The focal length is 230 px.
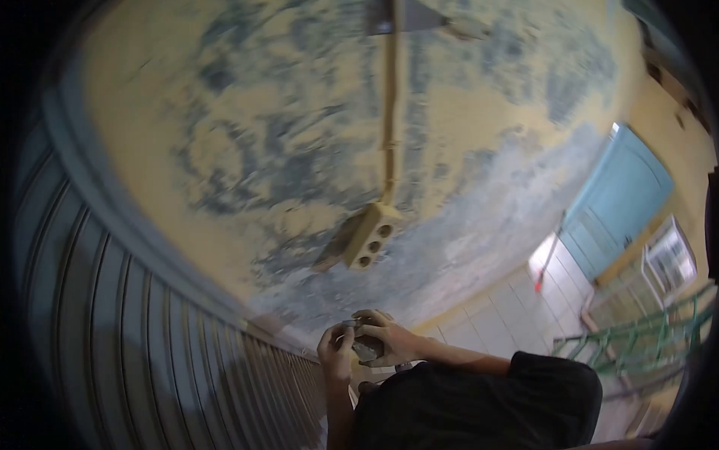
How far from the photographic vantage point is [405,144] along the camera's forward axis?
37.8 centimetres

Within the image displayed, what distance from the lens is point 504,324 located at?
172.5 cm

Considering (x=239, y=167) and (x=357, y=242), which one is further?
(x=357, y=242)

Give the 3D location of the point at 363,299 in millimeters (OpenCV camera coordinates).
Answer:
(14, 285, 862)

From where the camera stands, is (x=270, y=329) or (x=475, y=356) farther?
(x=270, y=329)

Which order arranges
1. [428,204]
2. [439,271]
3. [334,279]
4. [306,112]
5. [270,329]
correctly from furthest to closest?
[439,271]
[270,329]
[334,279]
[428,204]
[306,112]

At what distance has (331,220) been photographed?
0.459m

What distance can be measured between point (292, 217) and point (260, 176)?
0.111 meters

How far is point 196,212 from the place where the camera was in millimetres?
314

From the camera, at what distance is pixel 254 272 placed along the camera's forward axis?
48.8 centimetres

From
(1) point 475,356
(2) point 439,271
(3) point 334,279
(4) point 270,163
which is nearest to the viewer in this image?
(4) point 270,163

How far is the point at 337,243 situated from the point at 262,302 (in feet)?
0.980

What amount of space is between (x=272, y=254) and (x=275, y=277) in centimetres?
9.2

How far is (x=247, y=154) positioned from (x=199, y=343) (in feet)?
1.365

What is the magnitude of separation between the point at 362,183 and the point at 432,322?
177.6cm

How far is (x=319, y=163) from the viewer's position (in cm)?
34.6

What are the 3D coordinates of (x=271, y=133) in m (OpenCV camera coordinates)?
(-0.119, -0.123, 0.281)

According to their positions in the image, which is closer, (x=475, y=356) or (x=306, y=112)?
(x=306, y=112)

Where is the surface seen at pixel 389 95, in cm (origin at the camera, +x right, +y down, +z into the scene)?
(4.1, -18.4, 29.4)

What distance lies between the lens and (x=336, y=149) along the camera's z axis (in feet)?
1.117

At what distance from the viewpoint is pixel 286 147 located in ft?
1.005

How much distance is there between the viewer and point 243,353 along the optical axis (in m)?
0.530

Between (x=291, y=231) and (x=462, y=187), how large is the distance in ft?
1.381
